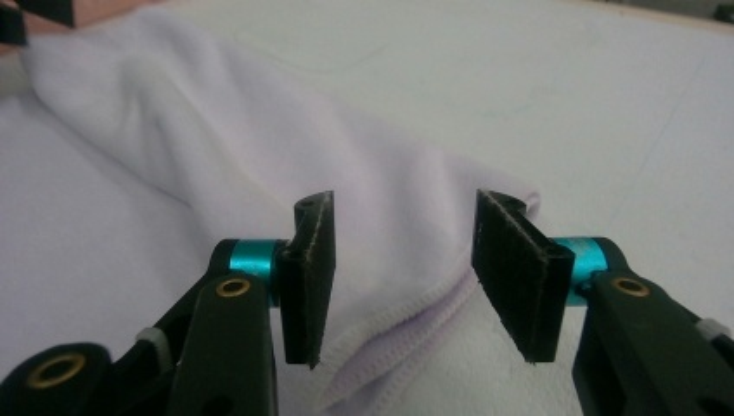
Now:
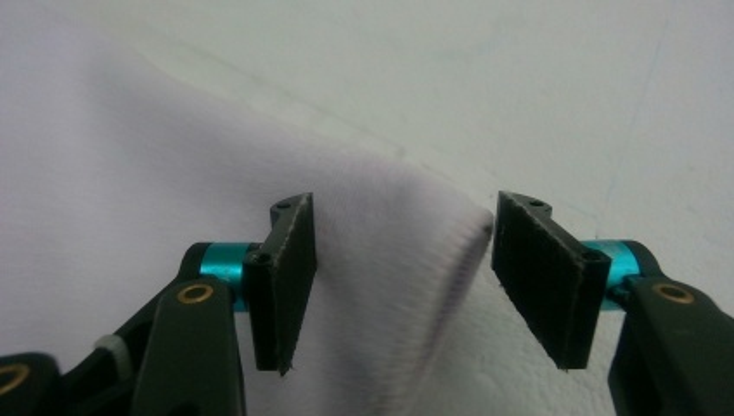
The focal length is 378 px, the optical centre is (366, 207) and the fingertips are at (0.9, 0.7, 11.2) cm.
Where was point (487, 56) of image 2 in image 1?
[524, 115]
